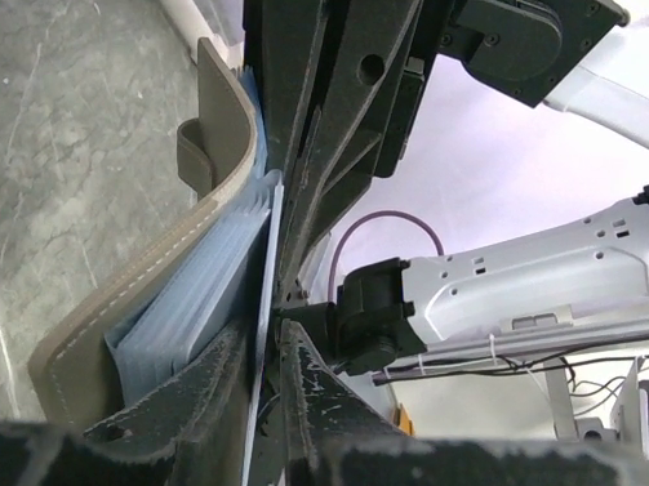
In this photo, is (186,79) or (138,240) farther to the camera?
(186,79)

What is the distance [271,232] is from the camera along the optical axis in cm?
16.2

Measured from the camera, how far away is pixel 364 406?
0.085 m

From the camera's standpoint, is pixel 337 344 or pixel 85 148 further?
pixel 337 344

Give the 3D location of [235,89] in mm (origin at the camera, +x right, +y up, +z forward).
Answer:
(-29, 49, 178)

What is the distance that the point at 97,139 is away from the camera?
1.215ft

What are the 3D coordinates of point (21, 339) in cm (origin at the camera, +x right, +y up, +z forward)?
(-15.7, -5.0, 27.5)

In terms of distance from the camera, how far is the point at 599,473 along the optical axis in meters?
0.033

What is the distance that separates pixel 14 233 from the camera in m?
0.287

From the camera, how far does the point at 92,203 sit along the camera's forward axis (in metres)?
0.351

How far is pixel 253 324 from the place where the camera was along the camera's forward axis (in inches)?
5.49

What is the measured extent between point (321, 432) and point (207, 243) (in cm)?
7.6

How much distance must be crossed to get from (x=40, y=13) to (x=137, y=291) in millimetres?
311

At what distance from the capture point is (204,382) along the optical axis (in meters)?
0.095

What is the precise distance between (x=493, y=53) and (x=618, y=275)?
0.236 metres

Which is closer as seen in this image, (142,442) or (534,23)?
(142,442)

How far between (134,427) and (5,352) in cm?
23.3

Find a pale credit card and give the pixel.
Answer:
(263, 339)
